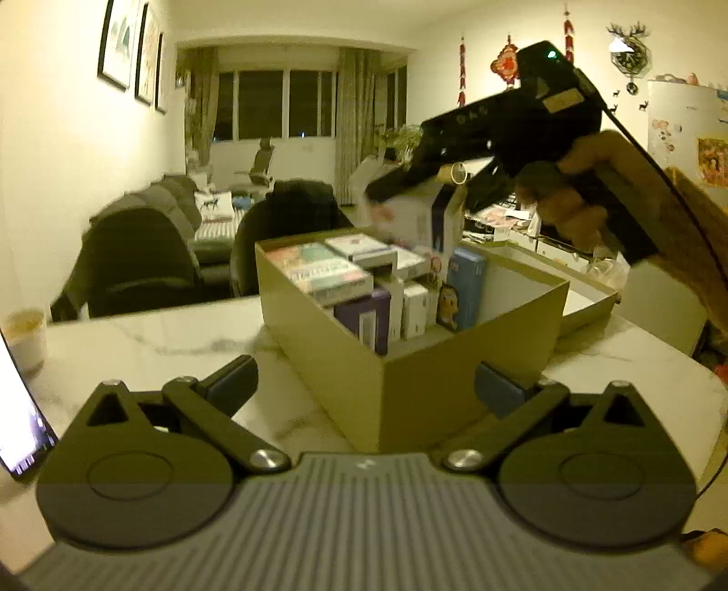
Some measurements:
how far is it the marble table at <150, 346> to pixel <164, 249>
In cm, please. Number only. 74
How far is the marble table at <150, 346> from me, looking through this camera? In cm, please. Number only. 36
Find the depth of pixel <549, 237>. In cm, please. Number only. 211
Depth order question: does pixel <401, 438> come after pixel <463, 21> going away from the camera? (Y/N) N.
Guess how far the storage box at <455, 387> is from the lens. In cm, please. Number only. 22
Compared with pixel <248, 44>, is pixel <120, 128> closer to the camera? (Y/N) Y.
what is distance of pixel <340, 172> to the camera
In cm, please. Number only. 474
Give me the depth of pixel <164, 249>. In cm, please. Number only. 97
